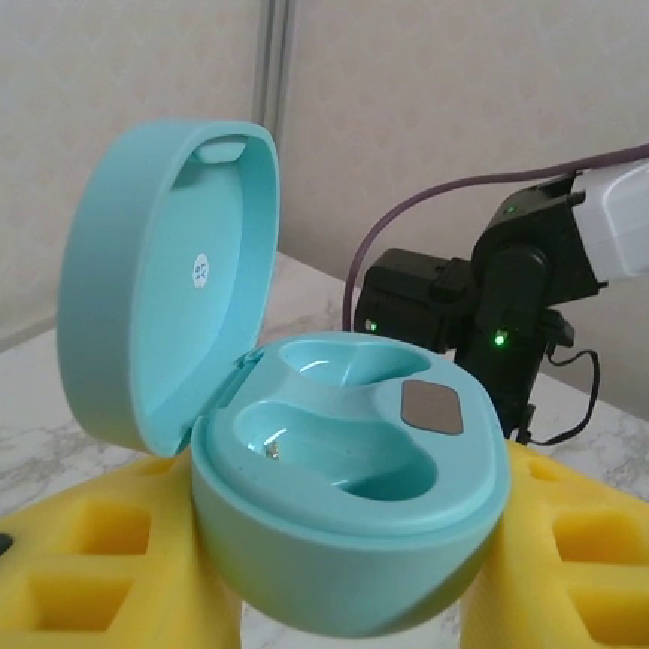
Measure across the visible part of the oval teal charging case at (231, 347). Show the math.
Physical size ≈ 6.9 cm
Edge pixels: (90, 180), (448, 604)
Size in the image = √((448 − 90)² + (604 − 180)²) = 555 px
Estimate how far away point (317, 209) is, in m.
0.875
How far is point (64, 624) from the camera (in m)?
0.062
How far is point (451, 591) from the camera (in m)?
0.071
